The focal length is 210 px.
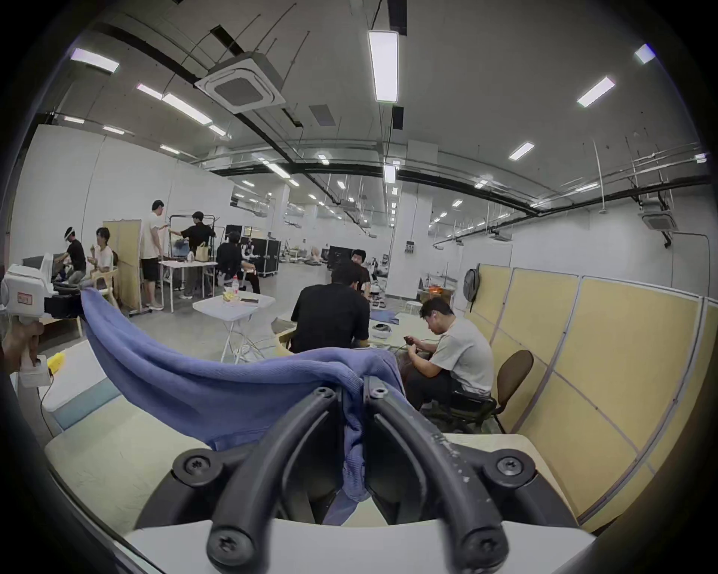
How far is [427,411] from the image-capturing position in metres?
1.43

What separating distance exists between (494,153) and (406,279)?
16.321 ft

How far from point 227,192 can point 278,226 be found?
2105 millimetres

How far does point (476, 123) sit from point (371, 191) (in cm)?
401.3

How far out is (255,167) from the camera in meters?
5.71

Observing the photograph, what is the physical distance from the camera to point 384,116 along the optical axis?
4.48 m

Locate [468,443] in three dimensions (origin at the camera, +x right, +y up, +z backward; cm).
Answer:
(50.6, -72.1, -72.0)

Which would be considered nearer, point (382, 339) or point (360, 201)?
point (382, 339)

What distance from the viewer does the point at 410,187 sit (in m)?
5.83

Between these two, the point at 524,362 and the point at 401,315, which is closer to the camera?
the point at 524,362

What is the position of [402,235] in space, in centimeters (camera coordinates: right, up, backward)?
(125.6, 154.0, -601.1)

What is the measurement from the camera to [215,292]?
364.6 centimetres

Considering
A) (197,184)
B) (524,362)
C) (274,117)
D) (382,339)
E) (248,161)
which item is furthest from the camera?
(248,161)

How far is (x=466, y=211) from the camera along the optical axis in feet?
21.40

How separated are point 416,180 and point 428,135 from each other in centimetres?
163.8

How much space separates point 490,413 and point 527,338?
0.78 meters

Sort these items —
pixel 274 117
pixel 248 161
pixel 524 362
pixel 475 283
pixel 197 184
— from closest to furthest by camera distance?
pixel 524 362 < pixel 475 283 < pixel 197 184 < pixel 274 117 < pixel 248 161

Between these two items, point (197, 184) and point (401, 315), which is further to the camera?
point (197, 184)

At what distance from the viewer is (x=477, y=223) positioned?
665.8 centimetres

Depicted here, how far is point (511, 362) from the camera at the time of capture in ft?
3.79

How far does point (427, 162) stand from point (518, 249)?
4.70 m

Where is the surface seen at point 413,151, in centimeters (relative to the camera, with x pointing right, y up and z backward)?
(168.8, 422.2, -556.7)

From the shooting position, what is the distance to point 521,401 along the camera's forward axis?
3.770 ft
